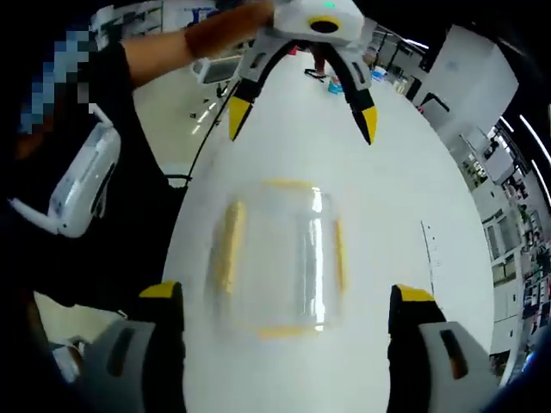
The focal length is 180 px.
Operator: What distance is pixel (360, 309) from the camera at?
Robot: It's roughly 26.1 cm from the lens.
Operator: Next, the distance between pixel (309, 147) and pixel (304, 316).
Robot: About 37.1 cm.
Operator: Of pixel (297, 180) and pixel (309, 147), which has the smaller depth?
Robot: Pixel (297, 180) is nearer.
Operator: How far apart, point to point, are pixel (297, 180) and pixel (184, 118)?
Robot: I'd say 188.5 cm.
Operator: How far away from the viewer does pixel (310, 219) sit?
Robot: That's 33.2 cm.
